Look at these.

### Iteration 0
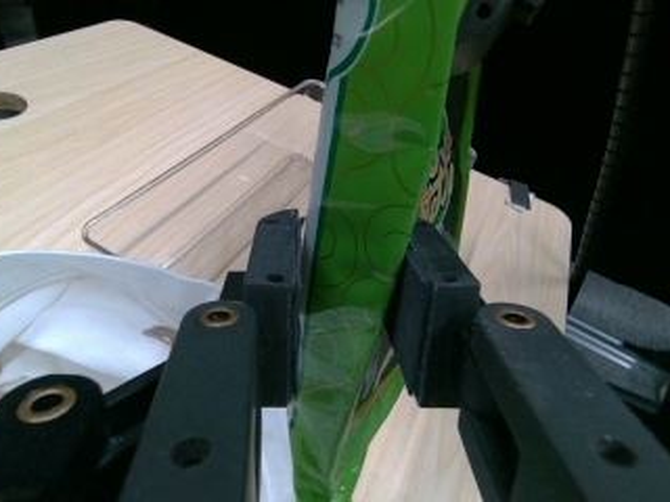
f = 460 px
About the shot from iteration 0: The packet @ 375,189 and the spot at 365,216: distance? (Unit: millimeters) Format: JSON {"value_mm": 6}
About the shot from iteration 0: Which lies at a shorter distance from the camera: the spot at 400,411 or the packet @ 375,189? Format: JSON {"value": "packet @ 375,189"}

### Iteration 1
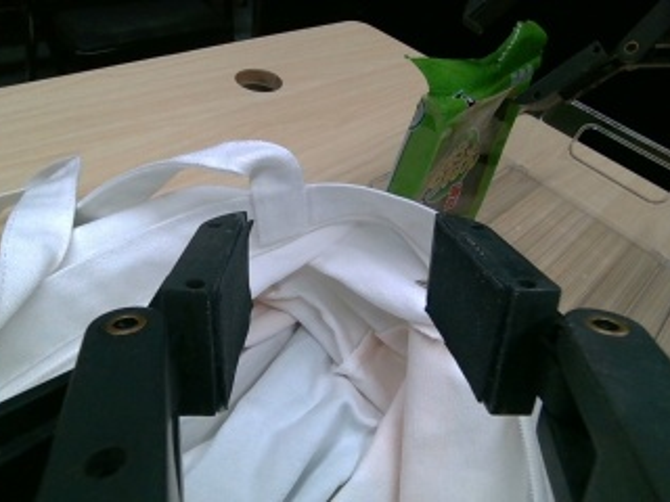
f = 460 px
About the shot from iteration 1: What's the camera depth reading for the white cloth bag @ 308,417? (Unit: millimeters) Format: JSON {"value_mm": 221}

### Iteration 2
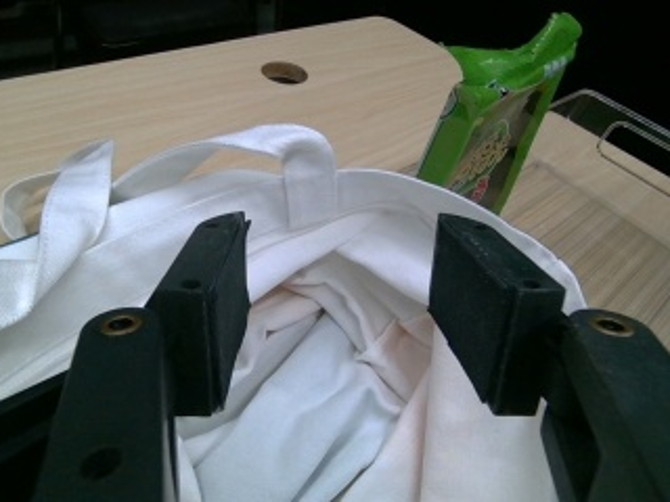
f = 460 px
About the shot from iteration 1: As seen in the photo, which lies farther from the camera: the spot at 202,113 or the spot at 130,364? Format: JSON {"value": "spot at 202,113"}
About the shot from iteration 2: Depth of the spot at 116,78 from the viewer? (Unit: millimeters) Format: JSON {"value_mm": 401}
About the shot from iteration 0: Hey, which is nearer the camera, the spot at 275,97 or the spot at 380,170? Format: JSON {"value": "spot at 380,170"}
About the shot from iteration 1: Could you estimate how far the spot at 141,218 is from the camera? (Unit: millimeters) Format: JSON {"value_mm": 192}
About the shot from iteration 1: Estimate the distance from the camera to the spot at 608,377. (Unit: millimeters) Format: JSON {"value_mm": 62}
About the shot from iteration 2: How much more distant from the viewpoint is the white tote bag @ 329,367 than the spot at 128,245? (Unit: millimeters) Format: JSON {"value_mm": 60}
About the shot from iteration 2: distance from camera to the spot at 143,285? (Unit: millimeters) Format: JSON {"value_mm": 180}
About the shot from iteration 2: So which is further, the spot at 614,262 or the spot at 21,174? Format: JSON {"value": "spot at 614,262"}
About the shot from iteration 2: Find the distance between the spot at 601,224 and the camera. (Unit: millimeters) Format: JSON {"value_mm": 401}
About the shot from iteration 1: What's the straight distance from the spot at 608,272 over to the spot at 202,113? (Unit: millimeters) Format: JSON {"value_mm": 367}
